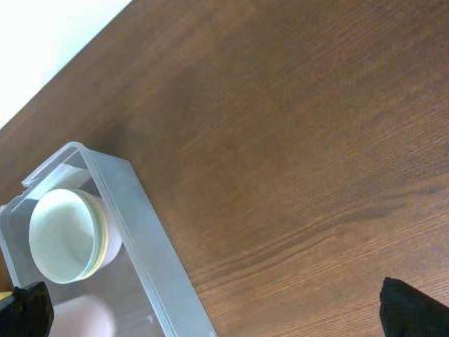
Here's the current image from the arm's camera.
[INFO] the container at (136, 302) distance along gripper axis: 0.265 m.
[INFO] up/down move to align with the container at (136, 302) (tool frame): 0.268 m down.
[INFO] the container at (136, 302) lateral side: Left.
